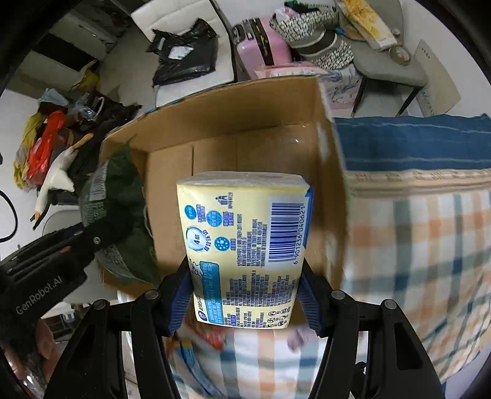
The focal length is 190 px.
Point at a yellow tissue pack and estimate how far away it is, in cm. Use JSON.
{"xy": [245, 248], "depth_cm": 8.4}
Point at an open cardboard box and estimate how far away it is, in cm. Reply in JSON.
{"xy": [233, 122], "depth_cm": 26.2}
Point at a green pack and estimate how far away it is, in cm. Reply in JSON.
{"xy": [119, 196], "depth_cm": 13.5}
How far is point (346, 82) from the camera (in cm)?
65.3
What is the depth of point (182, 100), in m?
0.201
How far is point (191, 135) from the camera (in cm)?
29.1
